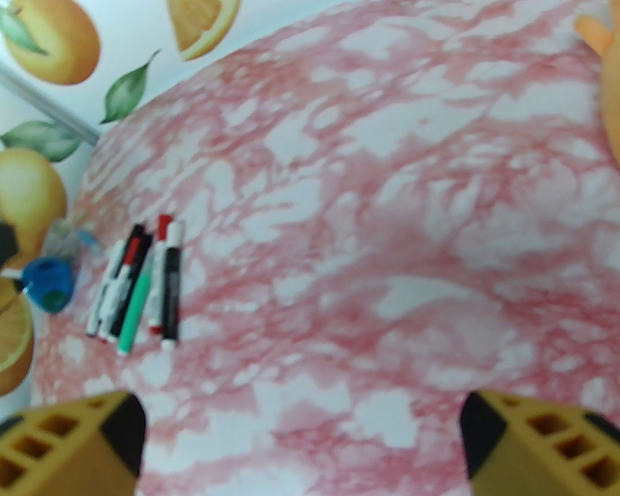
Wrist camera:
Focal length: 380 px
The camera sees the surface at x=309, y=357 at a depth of 10.6 inches.
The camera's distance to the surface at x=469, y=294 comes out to 8.8 inches.
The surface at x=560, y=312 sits 7.3 inches from the camera.
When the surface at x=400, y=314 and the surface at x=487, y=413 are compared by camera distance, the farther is the surface at x=400, y=314.
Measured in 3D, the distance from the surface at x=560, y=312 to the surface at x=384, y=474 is 6.0 inches.
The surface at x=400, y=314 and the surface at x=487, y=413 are 6.5 inches apart.
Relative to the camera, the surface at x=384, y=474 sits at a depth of 8.1 inches.
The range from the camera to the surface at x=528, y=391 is 7.1 inches.
